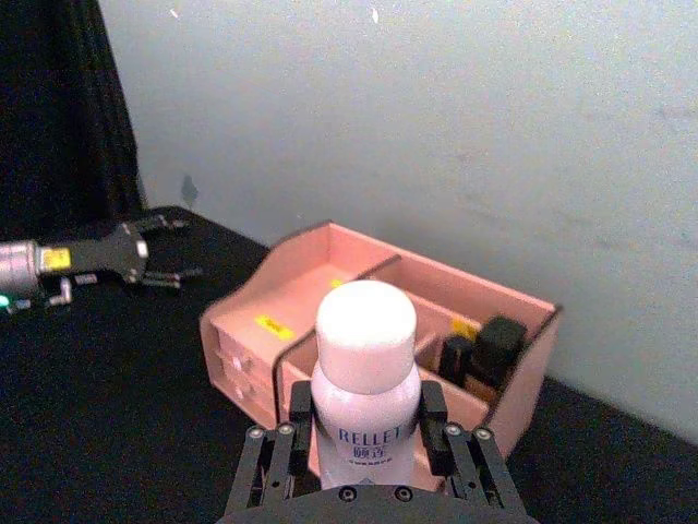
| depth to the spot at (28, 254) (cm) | 40.4 |
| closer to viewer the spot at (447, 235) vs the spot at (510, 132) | spot at (510, 132) |
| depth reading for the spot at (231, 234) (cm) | 82.5 |
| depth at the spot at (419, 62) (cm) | 47.0 |
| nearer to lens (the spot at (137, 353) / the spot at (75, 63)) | spot at (137, 353) |
